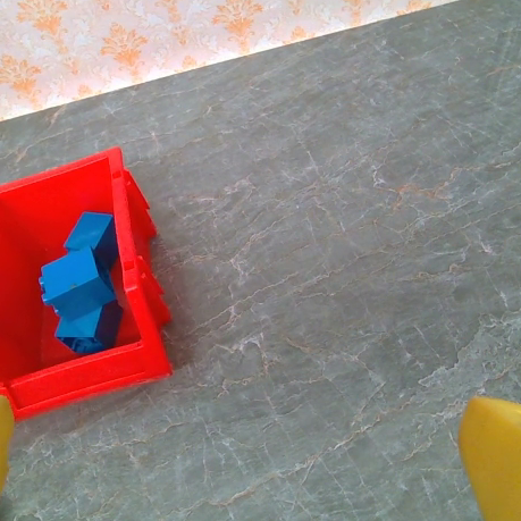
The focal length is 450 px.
moving the gripper right: does that increase its distance from the blue lego at x=89, y=334? True or false? -> True
From the camera's view, is the small blue brick at x=76, y=284 positioned to the right of the gripper? True or false? -> False
Would the fingertips end up short of the small blue brick at x=76, y=284 if the gripper moved forward exactly 40 centimetres? True or false? -> False
